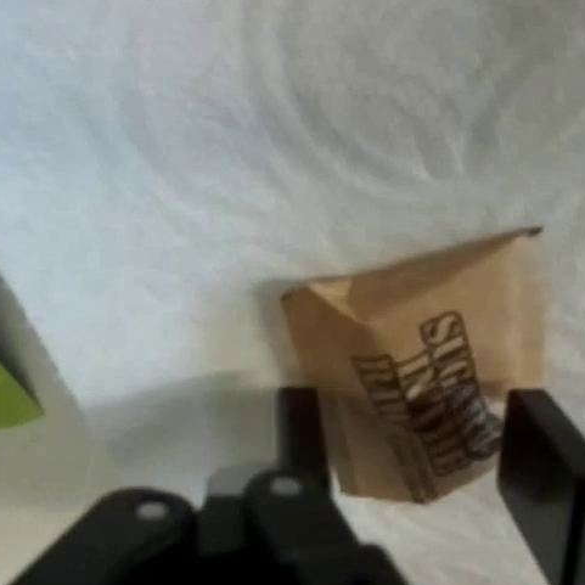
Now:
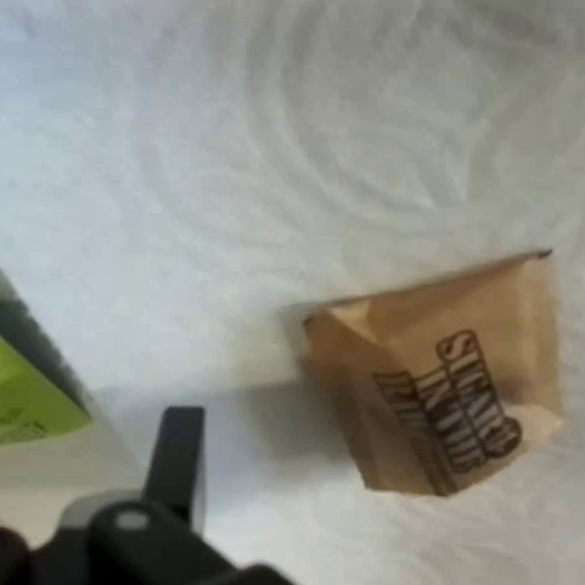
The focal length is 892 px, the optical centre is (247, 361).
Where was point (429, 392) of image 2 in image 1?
[411, 380]
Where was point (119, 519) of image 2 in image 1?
on the gripper
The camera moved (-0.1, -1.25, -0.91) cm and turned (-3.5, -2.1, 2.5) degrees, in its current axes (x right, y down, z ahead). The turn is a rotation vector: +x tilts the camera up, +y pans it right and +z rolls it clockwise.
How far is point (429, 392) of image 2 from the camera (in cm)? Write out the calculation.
In image 1: (411, 380)
Lens distortion: small
Corrected for the turn = (411, 380) rotated by (3.5, 2.1, -2.5) degrees = (445, 317)
Parallax in y = 317 - 392 = -75 px
Pixels from centre = 317 - 361 = -44 px
Depth = (focal length * move down - pixels from centre * move ahead) / parallax = (892 * (-1.25) - (-44) * (-0.91)) / (-75) = (-1115 - 40.04) / (-75) = -1155.04 / (-75) = 15.4 cm
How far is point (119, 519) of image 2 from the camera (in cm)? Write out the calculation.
In image 1: it moves with the camera, so can't triangulate
Estimated depth ~ 11.8 cm
